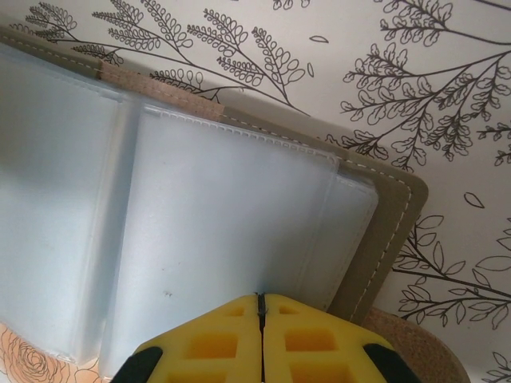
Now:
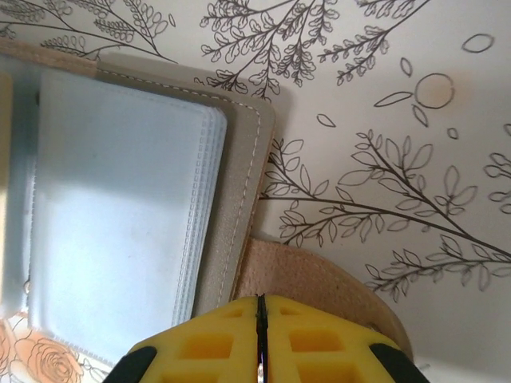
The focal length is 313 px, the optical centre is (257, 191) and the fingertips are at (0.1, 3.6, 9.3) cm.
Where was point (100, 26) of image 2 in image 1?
[223, 65]
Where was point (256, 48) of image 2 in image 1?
[406, 113]
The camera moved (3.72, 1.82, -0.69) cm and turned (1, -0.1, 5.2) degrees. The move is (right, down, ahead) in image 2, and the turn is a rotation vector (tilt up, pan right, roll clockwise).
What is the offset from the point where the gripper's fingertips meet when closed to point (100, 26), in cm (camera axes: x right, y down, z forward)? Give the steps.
Same point in image 1: (223, 65)
Lens distortion: small
Without the rotation = (223, 65) rotated by (-1, 0.1, -5.2) degrees = (213, 75)
Disparity in x = 213 - 100 = 113 px
Pixels from centre = 213 - 257 = -44 px
Depth = (focal length · move right - pixels from centre · move ahead) / disparity = (313 · 3.72 - (-44) · (-0.69)) / 113 = (1164.36 - 30.36) / 113 = 1134 / 113 = 10.0 cm
Right of the camera = (x - centre x) · depth / focal length = (100 - 257) · 10.0 / 313 = -5.0 cm
Down from the camera = (y - centre y) · depth / focal length = (26 - 191) · 10.0 / 313 = -5.3 cm
From the fingertips = (right, down, depth) - fingertips = (-5.0, -5.3, 10.0) - (0.1, 3.6, 9.3) = (-5.1, -8.9, 0.7) cm
Would closing now pinch that exact spot? no
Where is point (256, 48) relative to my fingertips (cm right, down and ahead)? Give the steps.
Same point in image 1: (406, 113)
Lens distortion: small
Without the rotation = (406, 113) rotated by (-1, 0.1, -5.2) degrees = (399, 106)
Disparity in x = 399 - 256 = 143 px
Pixels from centre = 399 - 257 = 142 px
Depth = (focal length · move right - pixels from centre · move ahead) / disparity = (313 · 3.72 - 142 · (-0.69)) / 143 = (1164.36 - (-97.98)) / 143 = 1262.34 / 143 = 8.8 cm
Right of the camera = (x - centre x) · depth / focal length = (256 - 257) · 8.8 / 313 = 0.0 cm
Down from the camera = (y - centre y) · depth / focal length = (48 - 191) · 8.8 / 313 = -4.0 cm
From the fingertips = (right, down, depth) - fingertips = (0.0, -4.0, 8.8) - (0.1, 3.6, 9.3) = (-0.1, -7.6, -0.5) cm
Would closing now pinch that exact spot? no
